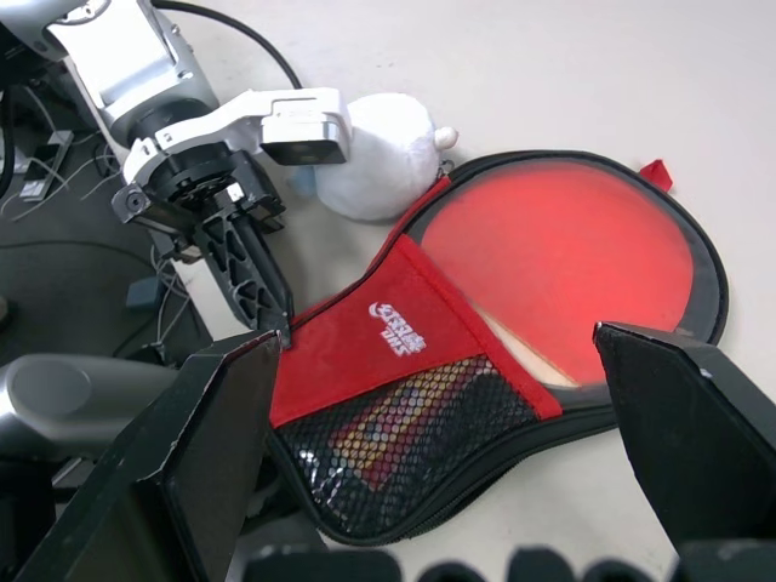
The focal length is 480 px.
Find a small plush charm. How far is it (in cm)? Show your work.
Pixel: (397, 146)
Edges: (349, 217), (415, 100)
Size in pixels = sqrt((415 - 349)^2 + (217 - 100)^2) = 134 px
Real size: about 8.0 cm
Depth = focal length * real size / size in pixels = 480 * 8.0 / 134 = 28.7 cm
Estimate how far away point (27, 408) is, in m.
0.328
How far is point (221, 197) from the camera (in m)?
0.243
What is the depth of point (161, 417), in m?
0.065
